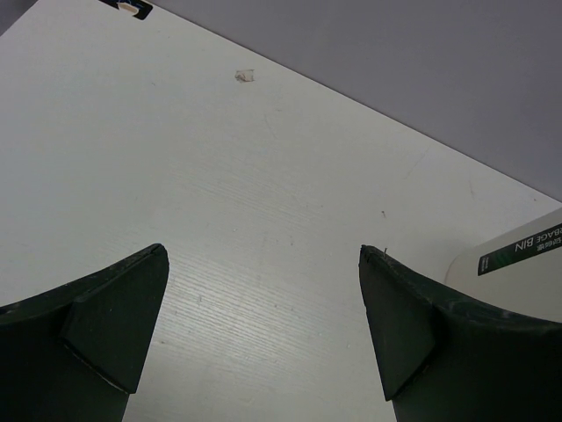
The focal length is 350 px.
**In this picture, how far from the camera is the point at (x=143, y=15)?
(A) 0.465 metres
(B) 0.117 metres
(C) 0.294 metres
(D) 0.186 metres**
A

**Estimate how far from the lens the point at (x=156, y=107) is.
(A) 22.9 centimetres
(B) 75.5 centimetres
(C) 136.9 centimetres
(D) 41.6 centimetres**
D

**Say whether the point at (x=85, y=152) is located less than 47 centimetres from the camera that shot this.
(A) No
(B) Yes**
B

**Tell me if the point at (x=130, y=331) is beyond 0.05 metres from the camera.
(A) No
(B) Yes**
B

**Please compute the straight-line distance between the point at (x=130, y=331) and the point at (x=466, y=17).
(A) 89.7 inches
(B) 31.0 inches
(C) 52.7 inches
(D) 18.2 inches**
D

